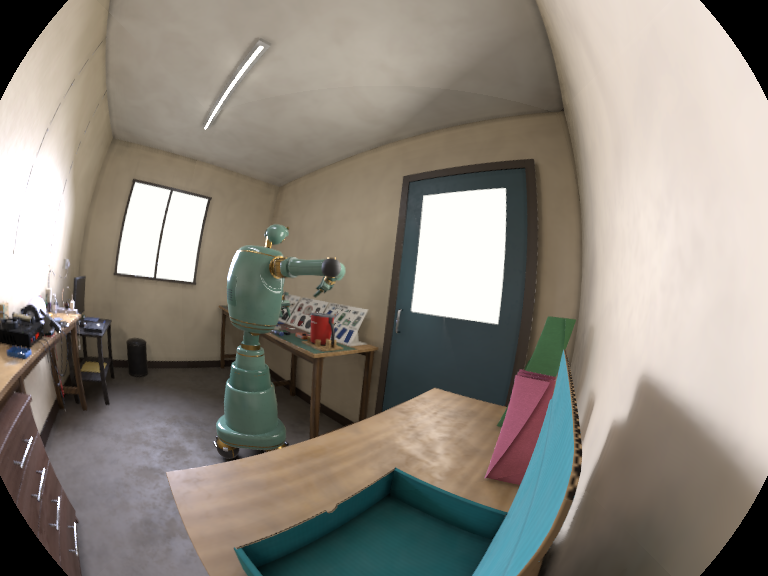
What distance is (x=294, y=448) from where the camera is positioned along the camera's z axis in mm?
503

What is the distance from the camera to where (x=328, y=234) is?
93.39 inches

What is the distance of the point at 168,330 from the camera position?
2.210 metres

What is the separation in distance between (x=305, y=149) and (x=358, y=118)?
77.6 cm

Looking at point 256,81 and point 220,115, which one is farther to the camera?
point 220,115

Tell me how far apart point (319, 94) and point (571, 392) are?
6.488 ft

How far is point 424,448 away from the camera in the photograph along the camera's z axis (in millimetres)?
579

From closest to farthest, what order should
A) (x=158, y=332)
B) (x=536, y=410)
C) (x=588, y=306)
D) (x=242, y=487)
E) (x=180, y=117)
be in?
(x=242, y=487)
(x=536, y=410)
(x=588, y=306)
(x=180, y=117)
(x=158, y=332)

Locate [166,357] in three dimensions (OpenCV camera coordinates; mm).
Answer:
(-2540, 812, 2177)

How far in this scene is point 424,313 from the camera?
5.303ft

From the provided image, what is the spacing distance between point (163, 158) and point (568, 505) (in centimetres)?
353.1

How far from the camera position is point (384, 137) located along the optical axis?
1924 mm

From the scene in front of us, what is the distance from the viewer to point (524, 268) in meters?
1.252

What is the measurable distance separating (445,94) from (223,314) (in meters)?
3.159

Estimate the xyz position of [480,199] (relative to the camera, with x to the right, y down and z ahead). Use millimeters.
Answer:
(590, -541, 1438)

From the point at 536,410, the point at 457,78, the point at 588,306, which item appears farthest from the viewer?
the point at 457,78

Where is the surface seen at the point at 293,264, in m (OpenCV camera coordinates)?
(-0.442, -0.115, 1.202)

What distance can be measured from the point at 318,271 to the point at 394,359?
0.889 m

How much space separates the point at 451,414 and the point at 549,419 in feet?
2.260

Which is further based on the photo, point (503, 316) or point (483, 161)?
point (483, 161)

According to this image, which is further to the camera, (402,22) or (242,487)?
(402,22)

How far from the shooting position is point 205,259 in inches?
100.30

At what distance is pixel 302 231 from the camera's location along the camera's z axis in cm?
267.3
